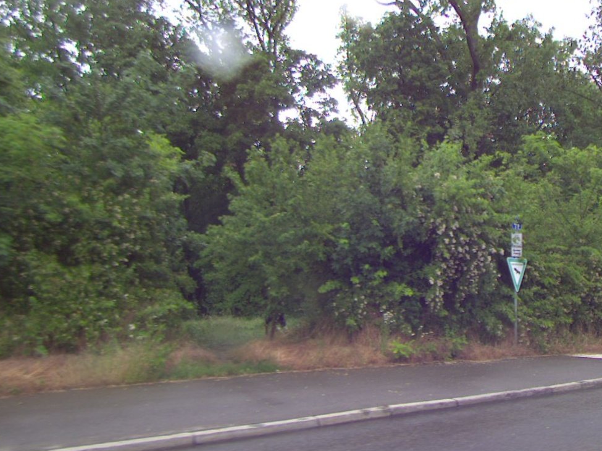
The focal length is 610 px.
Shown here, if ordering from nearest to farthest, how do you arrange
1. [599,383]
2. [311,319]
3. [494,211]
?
[599,383] → [494,211] → [311,319]

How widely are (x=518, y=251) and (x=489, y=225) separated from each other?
195 centimetres

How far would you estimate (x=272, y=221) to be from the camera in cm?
1254

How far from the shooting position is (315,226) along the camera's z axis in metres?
11.7

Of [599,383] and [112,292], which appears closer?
[599,383]

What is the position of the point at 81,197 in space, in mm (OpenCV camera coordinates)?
(-3902, -465, 11920)

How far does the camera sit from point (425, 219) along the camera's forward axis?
12.0 metres

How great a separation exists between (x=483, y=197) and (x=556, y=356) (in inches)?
132

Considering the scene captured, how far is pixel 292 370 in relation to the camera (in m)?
10.9

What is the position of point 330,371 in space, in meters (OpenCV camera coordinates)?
(0.56, 2.59, 11.17)

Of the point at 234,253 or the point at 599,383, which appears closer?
the point at 599,383

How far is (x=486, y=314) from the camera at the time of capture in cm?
1273

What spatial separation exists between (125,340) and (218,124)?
18841 mm

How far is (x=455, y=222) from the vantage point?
457 inches

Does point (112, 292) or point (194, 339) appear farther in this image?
point (194, 339)

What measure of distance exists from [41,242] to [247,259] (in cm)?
360

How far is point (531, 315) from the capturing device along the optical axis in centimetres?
1333

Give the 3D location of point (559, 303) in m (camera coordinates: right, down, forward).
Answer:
(6.15, 1.77, 13.67)

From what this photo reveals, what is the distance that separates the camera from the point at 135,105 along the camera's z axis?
12.6m

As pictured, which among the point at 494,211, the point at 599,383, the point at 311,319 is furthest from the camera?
the point at 311,319

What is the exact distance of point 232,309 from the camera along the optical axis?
95.8ft

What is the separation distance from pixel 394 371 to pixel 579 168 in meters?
7.51

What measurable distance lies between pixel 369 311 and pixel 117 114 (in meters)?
6.22
